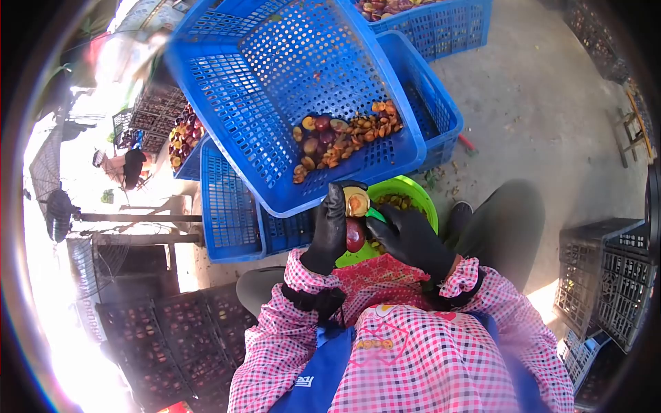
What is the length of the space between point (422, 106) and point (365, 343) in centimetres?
75.0

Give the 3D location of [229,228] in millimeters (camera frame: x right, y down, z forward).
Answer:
(-498, 73, 858)

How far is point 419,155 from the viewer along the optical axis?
1.107ft

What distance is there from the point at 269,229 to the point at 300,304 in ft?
1.13

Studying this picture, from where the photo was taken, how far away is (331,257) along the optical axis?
34.1cm

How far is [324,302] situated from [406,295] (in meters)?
0.15

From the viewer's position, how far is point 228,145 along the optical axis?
1.317ft

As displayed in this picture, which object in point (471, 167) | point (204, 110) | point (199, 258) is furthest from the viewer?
point (199, 258)

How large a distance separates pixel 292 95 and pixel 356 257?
53.4cm

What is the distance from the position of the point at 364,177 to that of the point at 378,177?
0.03 metres

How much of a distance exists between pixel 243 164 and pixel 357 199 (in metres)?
0.28

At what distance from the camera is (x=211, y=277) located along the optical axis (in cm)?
116.5

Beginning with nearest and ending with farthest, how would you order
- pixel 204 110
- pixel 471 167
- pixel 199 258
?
pixel 204 110 < pixel 471 167 < pixel 199 258

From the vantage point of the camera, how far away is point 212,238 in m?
0.76

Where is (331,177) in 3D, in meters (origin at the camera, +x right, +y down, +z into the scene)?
(-0.020, -0.083, 0.496)

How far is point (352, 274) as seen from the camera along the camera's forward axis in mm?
520

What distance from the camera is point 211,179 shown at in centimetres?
80.6

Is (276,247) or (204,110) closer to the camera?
(204,110)

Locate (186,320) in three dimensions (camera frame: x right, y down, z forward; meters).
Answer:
(-0.686, 0.481, 0.661)

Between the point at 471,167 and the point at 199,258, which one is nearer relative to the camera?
the point at 471,167

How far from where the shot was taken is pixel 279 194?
1.686 ft

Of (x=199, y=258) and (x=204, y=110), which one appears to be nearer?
(x=204, y=110)

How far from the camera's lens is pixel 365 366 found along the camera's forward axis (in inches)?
6.53
